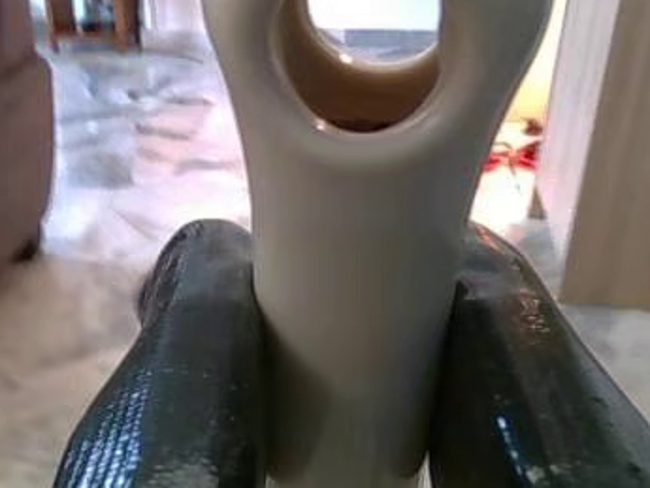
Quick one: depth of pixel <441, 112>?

approximately 2.5 inches

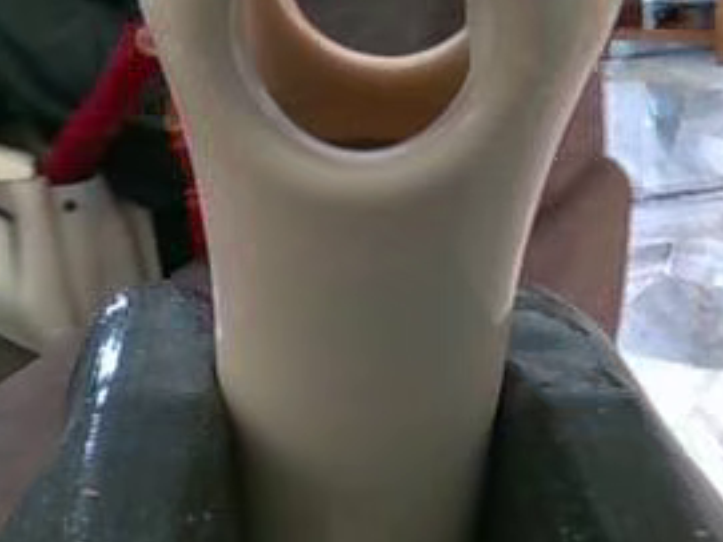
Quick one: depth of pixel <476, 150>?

approximately 2.5 inches

